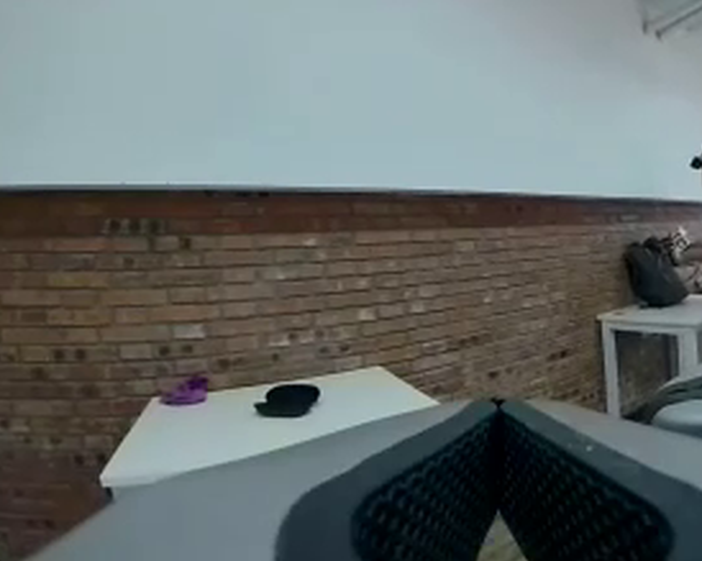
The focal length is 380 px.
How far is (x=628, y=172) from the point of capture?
5.812ft

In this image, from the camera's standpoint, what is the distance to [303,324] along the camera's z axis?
58.26 inches

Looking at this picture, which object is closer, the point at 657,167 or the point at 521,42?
the point at 521,42

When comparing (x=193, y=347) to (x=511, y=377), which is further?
(x=511, y=377)

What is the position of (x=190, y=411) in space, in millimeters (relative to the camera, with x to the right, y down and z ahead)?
(-488, 391, 1209)

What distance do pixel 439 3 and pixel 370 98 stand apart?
624mm

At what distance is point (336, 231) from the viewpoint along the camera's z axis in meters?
1.51

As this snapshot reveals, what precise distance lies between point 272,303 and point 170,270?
0.36 meters

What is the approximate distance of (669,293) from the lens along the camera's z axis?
5.553 ft

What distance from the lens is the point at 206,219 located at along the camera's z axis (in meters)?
1.39

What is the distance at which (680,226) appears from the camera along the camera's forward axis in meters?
2.13

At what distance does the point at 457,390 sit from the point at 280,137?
1229 millimetres

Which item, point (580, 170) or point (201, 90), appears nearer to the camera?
point (201, 90)

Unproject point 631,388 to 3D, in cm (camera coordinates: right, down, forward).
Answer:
(158.4, 71.7, 188.4)

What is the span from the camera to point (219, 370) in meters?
1.41

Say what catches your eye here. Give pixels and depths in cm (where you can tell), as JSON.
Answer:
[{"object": "white table", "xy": [326, 423]}, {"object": "small dark case", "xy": [283, 400], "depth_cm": 116.0}]

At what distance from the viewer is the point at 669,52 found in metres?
1.96

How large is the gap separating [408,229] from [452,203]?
24.1 centimetres
